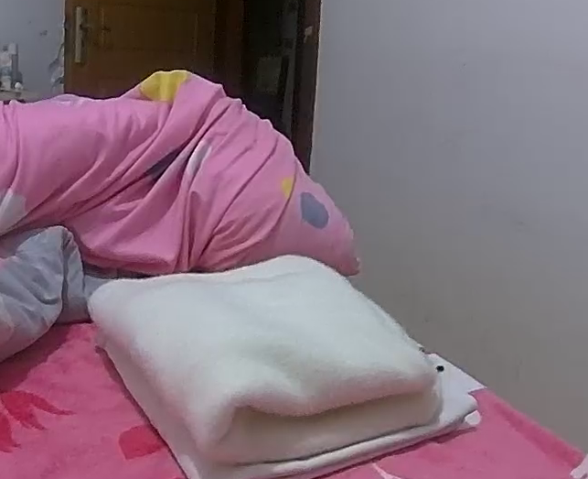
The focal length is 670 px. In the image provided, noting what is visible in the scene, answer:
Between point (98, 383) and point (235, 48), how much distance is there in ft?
8.053

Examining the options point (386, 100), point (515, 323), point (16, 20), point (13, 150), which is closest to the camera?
point (13, 150)

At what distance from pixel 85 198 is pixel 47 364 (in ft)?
0.692

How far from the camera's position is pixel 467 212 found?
1.644 meters

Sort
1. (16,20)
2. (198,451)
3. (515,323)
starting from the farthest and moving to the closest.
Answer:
(16,20) → (515,323) → (198,451)

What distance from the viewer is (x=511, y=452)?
55.7 centimetres

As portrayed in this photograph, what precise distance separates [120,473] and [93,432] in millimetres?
63

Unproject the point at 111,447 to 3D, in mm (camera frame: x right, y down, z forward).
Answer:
(-148, 167, 524)

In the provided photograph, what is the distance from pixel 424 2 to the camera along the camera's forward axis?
1.710 m

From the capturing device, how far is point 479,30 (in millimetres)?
1555

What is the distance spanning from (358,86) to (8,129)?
1.412 m

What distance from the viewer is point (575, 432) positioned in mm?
1363

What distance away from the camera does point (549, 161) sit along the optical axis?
1417 millimetres

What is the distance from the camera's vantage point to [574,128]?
1349 millimetres

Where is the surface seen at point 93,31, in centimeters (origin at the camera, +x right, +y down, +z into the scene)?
(-66.6, -75.1, 225.7)

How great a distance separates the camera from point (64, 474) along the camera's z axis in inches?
19.00

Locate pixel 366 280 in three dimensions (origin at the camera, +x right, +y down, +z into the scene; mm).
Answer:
(210, 116, 1995)

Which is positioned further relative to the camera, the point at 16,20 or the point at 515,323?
the point at 16,20

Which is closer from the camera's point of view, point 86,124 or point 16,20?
point 86,124

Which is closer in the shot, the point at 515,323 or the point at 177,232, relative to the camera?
the point at 177,232

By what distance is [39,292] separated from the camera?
2.224 feet

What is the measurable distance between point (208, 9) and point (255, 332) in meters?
2.444

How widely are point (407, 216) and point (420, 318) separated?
274 mm
